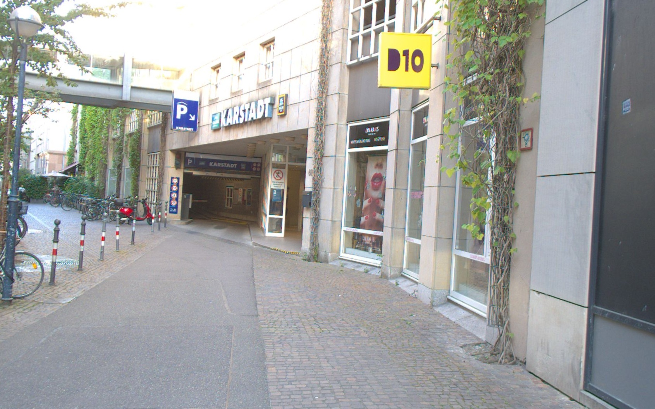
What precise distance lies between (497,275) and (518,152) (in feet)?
4.17

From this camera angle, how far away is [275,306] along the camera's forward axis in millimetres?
8820

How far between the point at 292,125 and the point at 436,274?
872 centimetres

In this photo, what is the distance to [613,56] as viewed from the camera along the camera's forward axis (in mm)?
4838

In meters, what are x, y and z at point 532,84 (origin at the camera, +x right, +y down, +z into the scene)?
(2.06, -1.15, 6.32)

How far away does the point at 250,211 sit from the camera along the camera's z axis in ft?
108

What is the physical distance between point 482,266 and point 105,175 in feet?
126

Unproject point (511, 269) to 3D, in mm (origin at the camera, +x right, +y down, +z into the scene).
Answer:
(1922, 640, 6581)

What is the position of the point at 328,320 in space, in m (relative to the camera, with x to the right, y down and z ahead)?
(0.01, 1.39, 7.93)

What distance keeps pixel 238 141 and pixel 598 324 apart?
1816cm

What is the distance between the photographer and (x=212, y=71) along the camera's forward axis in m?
24.0

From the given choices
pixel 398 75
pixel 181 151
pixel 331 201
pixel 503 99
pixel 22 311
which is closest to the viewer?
pixel 503 99

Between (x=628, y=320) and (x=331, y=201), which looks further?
(x=331, y=201)

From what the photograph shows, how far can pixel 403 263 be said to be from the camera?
12.5 m

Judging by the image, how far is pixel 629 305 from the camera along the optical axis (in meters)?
4.49

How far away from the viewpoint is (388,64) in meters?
9.71

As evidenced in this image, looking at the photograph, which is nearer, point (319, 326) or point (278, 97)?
point (319, 326)

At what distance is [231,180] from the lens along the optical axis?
98.9 feet

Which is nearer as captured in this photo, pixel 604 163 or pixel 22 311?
pixel 604 163

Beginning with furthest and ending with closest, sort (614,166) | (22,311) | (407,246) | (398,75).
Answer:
(407,246) > (398,75) > (22,311) > (614,166)

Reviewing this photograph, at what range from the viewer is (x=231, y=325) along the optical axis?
24.5ft

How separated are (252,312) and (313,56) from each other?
9.64 metres

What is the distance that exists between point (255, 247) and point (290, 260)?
3527 mm
